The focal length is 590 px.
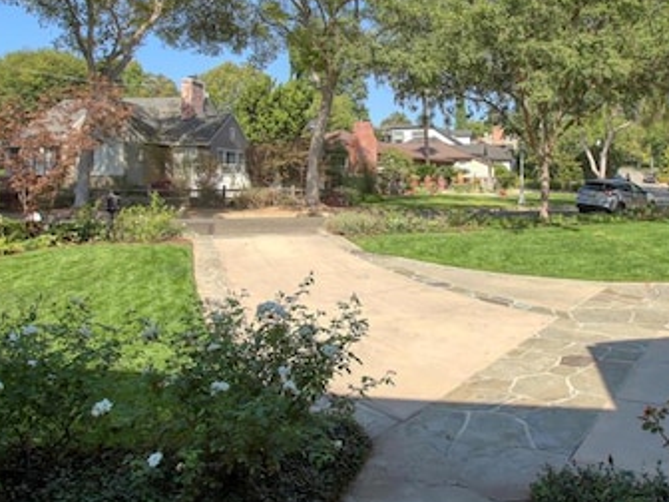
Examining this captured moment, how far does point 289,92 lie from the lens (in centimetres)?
3546

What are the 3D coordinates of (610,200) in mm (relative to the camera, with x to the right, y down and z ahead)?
(10947, -1994, 21855)

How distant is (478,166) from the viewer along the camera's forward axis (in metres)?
55.5

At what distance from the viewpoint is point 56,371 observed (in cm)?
339

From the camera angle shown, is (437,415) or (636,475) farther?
(437,415)

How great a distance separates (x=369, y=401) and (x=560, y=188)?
157 ft

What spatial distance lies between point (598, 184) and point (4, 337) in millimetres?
23228

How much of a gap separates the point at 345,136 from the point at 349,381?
3423cm

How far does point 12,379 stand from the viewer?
129 inches

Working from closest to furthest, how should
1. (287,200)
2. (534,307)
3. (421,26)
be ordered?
(534,307) < (421,26) < (287,200)

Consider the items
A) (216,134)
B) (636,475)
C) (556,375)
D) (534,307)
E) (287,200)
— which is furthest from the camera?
(216,134)

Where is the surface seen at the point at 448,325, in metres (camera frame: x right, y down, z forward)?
(1.32, 0.82, 6.63)

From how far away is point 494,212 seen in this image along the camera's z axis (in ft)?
66.2

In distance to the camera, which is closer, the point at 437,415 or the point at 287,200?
the point at 437,415

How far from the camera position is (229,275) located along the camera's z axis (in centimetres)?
1015

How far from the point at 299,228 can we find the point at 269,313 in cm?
1449

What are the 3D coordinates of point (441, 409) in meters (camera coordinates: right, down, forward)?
(0.80, 1.14, 4.37)

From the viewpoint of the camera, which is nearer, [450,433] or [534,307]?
[450,433]

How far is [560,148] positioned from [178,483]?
45838 mm

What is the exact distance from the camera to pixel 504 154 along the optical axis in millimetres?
60437

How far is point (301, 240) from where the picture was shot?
1448cm

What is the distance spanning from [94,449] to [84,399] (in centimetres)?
35

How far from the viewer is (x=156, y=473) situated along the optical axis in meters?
2.94
